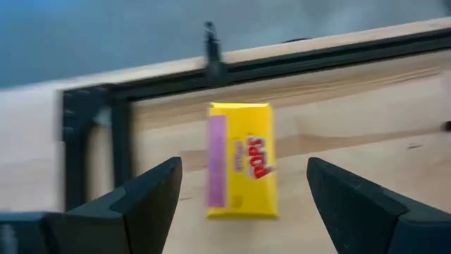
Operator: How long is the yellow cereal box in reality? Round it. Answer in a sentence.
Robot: I make the yellow cereal box about 3 inches.
